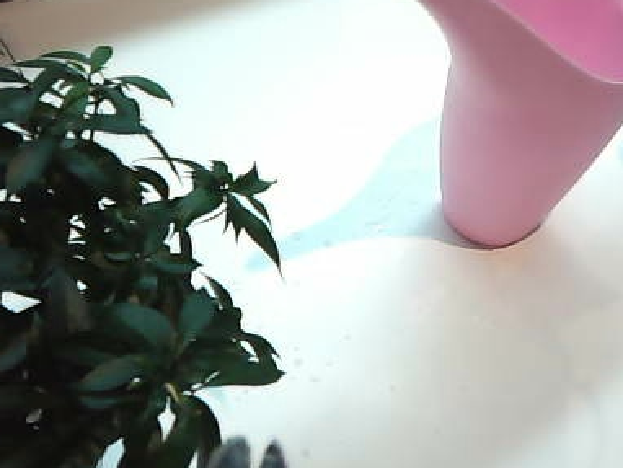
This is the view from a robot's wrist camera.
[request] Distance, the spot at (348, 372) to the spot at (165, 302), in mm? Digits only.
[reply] 307
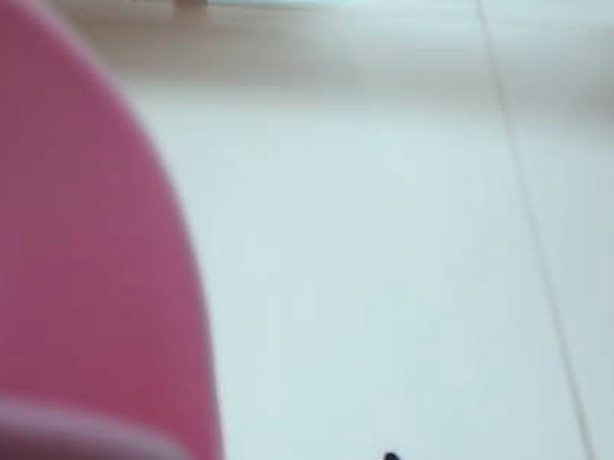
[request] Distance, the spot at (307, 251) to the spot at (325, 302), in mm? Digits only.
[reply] 30
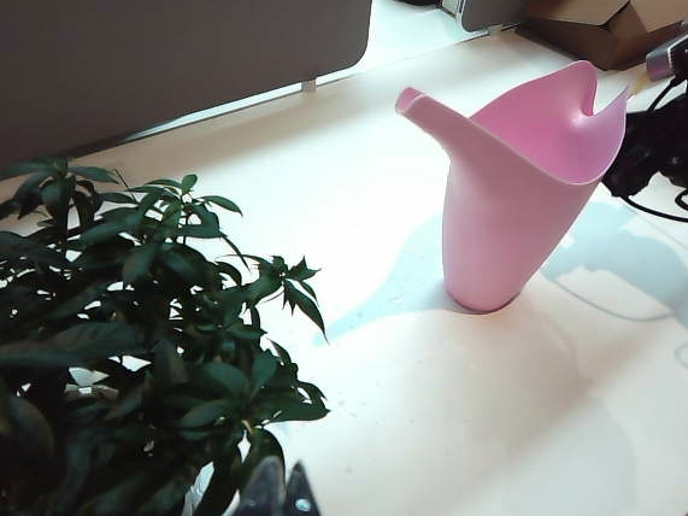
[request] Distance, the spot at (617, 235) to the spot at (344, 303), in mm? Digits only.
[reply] 351
